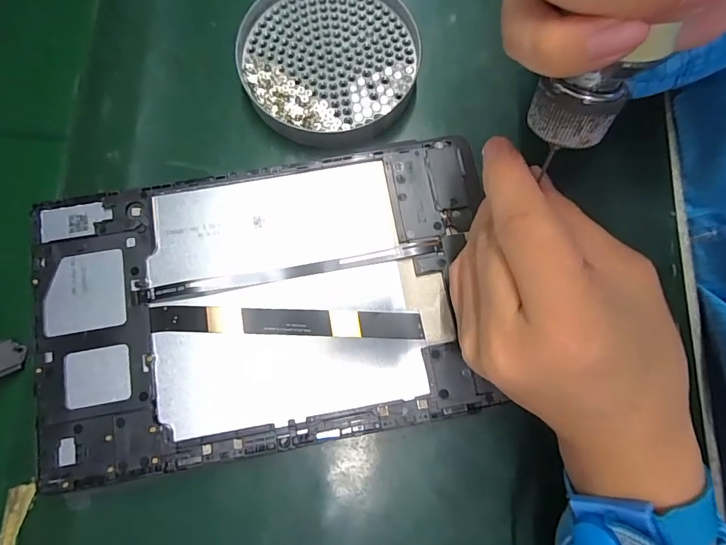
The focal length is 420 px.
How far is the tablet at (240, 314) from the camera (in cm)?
22.2
